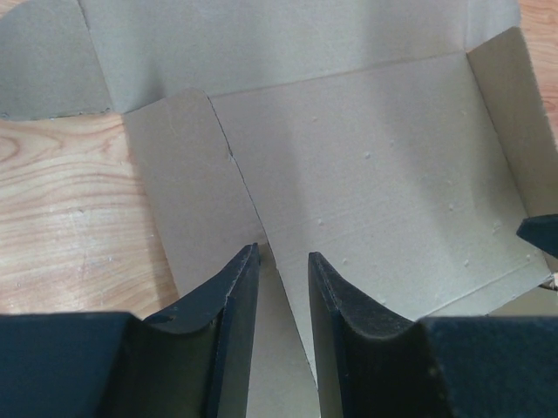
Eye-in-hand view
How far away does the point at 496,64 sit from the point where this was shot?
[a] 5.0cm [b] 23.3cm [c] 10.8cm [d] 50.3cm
b
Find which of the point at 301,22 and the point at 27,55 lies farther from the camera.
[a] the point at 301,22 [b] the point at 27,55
a
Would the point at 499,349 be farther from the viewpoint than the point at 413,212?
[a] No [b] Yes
a
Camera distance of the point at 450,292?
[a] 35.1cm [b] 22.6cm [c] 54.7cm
b
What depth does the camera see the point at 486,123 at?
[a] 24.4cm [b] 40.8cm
a
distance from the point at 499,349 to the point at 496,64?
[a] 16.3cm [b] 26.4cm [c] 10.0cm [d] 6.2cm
b
